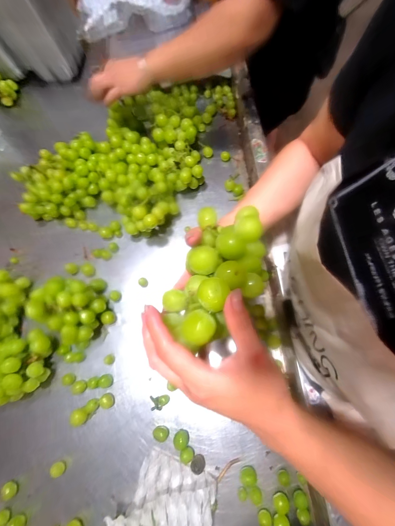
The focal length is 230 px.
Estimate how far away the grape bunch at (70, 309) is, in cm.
44.9
